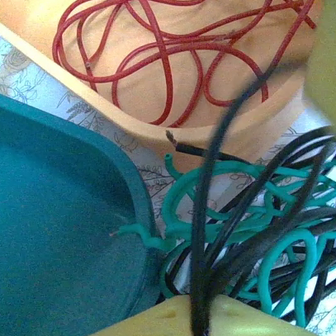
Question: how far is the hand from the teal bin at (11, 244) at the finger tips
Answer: About 14.3 cm from the teal bin at (11, 244).

